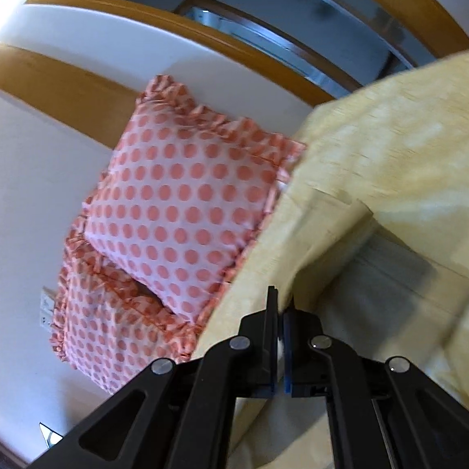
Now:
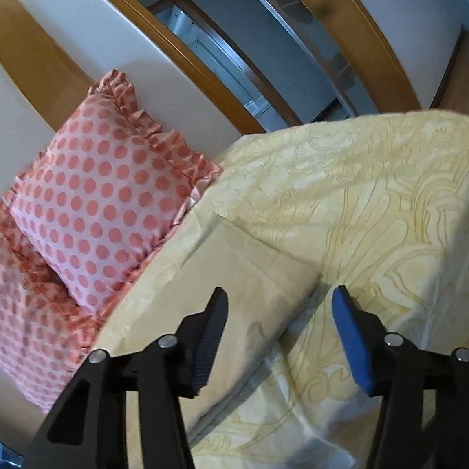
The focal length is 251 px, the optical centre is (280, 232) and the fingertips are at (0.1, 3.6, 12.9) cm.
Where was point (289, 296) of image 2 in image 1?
[450, 285]
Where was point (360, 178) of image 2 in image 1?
out of view
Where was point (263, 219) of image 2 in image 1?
[382, 190]
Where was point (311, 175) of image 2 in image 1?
[424, 130]
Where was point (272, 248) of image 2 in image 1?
[412, 225]
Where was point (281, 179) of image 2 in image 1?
[386, 140]
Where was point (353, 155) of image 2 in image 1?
[466, 100]
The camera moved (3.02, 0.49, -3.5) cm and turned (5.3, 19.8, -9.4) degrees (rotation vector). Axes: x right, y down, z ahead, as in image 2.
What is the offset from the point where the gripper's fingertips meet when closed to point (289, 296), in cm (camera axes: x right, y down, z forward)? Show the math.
Same point in image 1: (450, 285)
Lens distortion: too large to triangulate
Depth by eye ≈ 13.6 cm
Right of the camera = (x - centre x) · depth / focal length = (289 - 280) · 13.6 / 251 = 0.5 cm
Down from the camera = (y - centre y) · depth / focal length = (296 - 232) · 13.6 / 251 = 3.5 cm
Offset = (right, down, depth) - fingertips = (0.5, 3.5, 13.6) - (0.1, 3.6, 12.9) = (0.4, -0.1, 0.7) cm
If I closed now, would that point be between the fingertips? maybe
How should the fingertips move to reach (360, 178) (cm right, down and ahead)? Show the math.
Same point in image 1: out of view, so can't triangulate
Depth by eye ≈ 17.6 cm
Right of the camera ≈ 5.9 cm
Down from the camera ≈ -4.0 cm
Offset = (right, down, depth) - fingertips = (5.9, -4.0, 17.6) - (0.1, 3.6, 12.9) = (5.8, -7.6, 4.7) cm
If I closed now, would that point be between the fingertips? no
